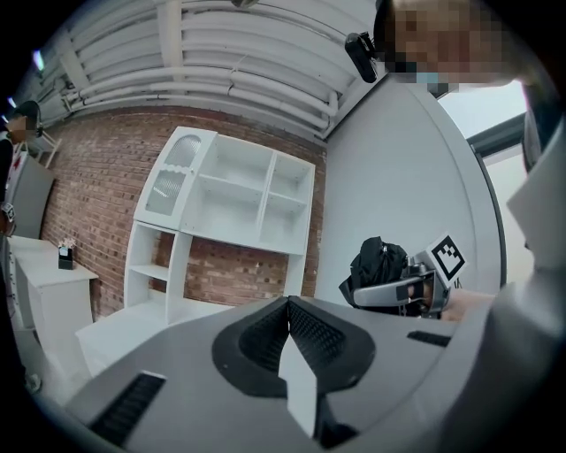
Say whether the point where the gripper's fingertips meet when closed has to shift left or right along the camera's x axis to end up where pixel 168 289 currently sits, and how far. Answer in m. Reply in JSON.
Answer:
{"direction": "left", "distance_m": 0.595}

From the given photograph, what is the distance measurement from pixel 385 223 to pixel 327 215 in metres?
0.580

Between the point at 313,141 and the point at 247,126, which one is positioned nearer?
the point at 247,126

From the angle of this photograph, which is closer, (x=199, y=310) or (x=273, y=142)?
(x=199, y=310)

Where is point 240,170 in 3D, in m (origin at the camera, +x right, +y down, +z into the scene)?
(-0.350, -0.448, 0.980)

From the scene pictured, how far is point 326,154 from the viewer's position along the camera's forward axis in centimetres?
142.8

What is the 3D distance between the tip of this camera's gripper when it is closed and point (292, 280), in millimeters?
812

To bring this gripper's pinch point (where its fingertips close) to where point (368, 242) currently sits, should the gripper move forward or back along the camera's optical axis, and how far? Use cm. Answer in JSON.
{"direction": "forward", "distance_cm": 8.8}

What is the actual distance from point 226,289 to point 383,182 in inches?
50.60

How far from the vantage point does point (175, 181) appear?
1.959 ft

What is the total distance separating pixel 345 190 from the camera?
1.031 m

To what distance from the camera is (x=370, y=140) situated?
0.817 metres

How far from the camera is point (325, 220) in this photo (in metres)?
1.222

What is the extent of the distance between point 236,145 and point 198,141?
252 millimetres

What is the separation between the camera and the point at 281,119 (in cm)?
113.2

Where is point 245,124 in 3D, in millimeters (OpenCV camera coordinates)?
(-413, -1065, 1153)

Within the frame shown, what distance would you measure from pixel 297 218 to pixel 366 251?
2.512 feet

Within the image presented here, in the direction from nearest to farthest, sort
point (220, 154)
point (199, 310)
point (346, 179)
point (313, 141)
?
point (199, 310) < point (220, 154) < point (346, 179) < point (313, 141)

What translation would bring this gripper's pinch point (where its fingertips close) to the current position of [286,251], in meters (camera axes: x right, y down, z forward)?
(-0.004, 0.088, 0.636)

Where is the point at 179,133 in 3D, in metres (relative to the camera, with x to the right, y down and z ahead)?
(-0.694, -0.613, 0.625)

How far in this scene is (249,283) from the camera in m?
0.944

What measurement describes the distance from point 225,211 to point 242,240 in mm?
347

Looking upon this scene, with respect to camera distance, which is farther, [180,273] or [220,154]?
[220,154]

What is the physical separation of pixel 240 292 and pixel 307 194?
2.830 feet

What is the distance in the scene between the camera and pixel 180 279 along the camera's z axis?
64.9cm

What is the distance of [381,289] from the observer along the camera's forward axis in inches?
5.69

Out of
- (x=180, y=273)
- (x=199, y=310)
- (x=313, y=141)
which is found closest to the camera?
(x=180, y=273)
